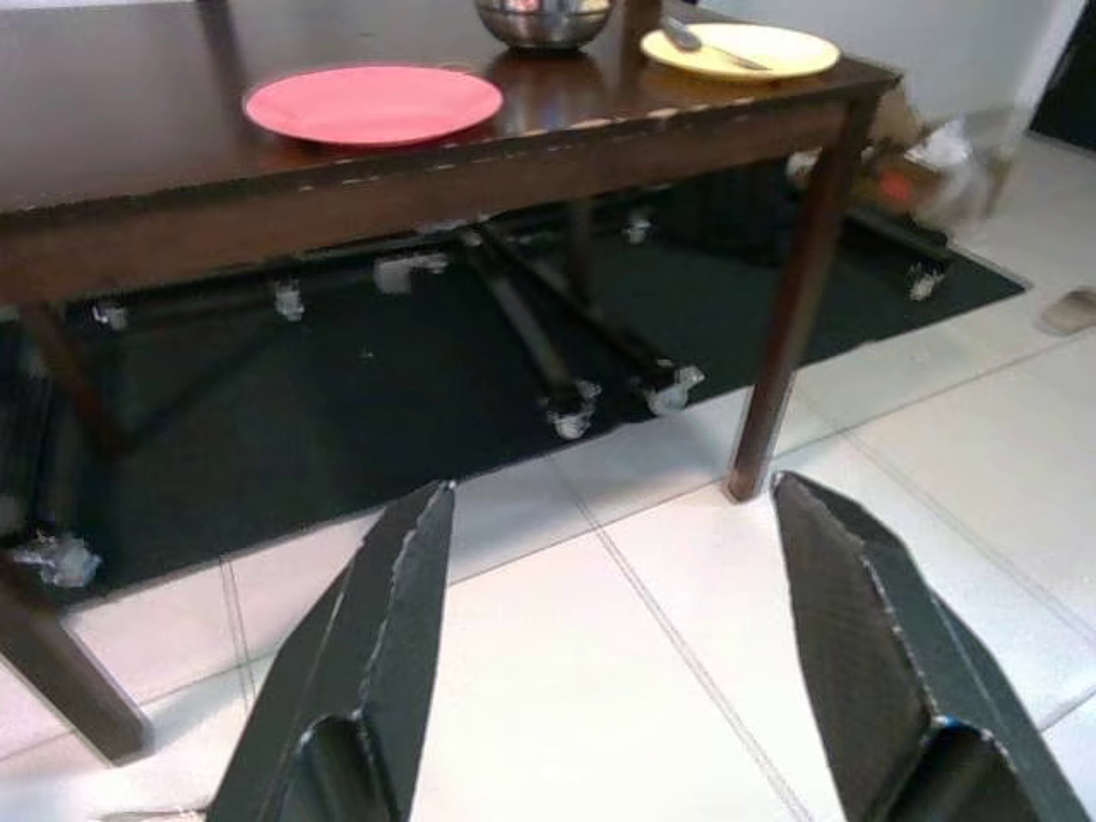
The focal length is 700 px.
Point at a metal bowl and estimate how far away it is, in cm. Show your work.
Pixel: (572, 33)
Opposite edges: (485, 25), (603, 25)
Size in the image = 603 - 485 = 118 px
Physical size ≈ 12.2 cm
Distance from the camera = focal length · physical size / size in the image = 700 · 12.2 / 118 = 72.4 cm
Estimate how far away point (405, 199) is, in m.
0.54
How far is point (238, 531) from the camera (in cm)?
101.7
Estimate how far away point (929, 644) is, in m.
0.07
